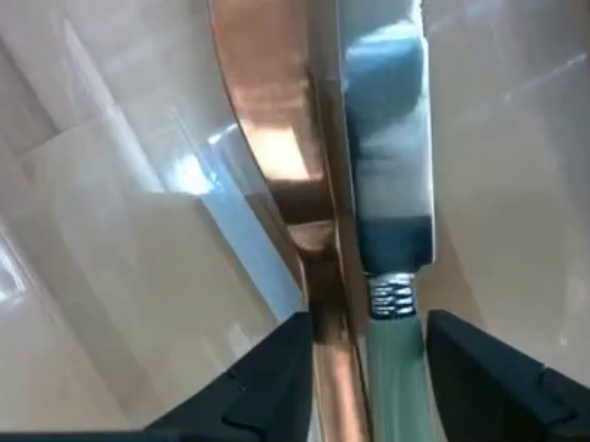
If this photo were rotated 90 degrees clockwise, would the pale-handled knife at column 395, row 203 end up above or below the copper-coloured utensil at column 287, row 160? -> Below.
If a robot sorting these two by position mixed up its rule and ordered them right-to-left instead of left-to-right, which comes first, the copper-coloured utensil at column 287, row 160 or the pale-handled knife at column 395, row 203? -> The pale-handled knife.
